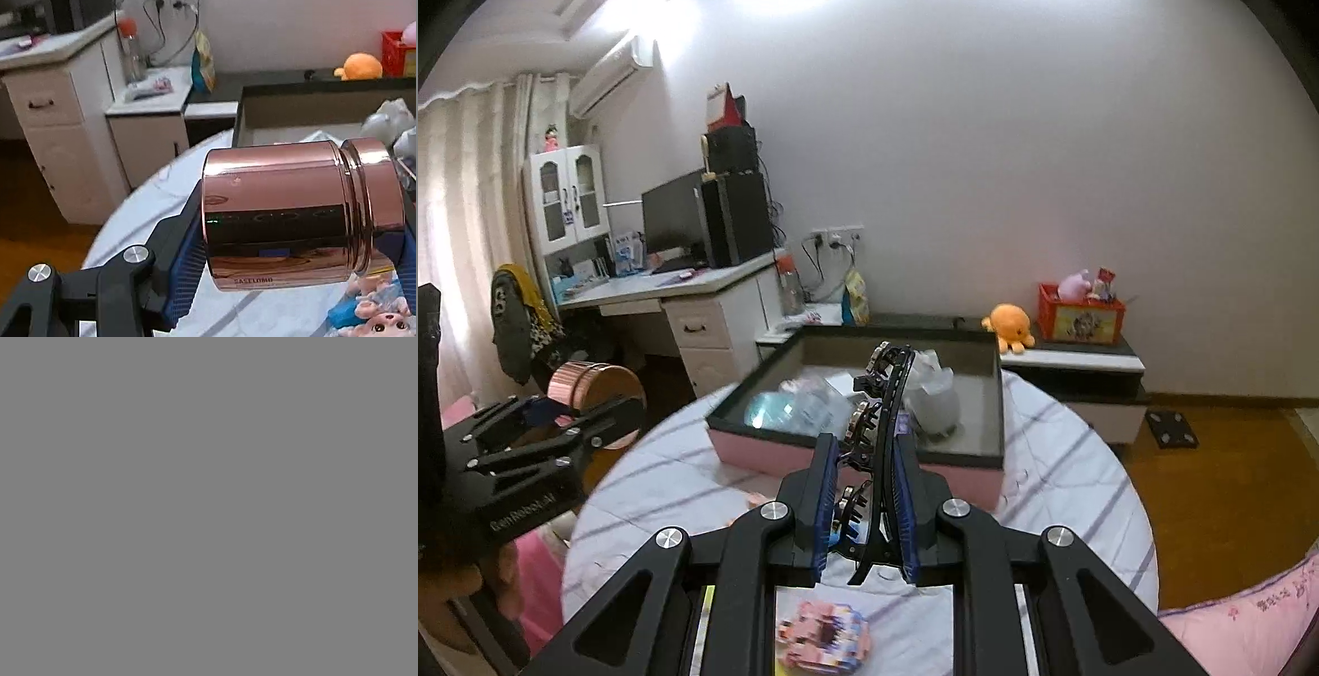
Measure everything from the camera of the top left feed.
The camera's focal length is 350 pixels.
Input: how much behind the rose-gold metal canister at [299, 216] is the spot at [387, 1]
(in inches) Format: JSON
Output: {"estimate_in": 42.4}
Input: how much behind the blue case at [344, 314] is the spot at [272, 136]
(in inches) Format: JSON
Output: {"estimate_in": 8.7}
Input: how much behind the spot at [356, 128] is the spot at [38, 6]
(in inches) Format: JSON
Output: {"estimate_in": 33.3}
Input: How far apart, point to point, are the blue case at [344, 314] and the rose-gold metal canister at [299, 216]? (in inches) Format: JSON
Output: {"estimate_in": 7.0}
Input: Is the camera closer to the spot at [184, 3] than to the spot at [370, 87]? Format: JSON
Output: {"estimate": false}
Input: Need depth of the spot at [61, 156] from the camera. (in inches) Format: JSON
Output: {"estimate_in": 47.0}
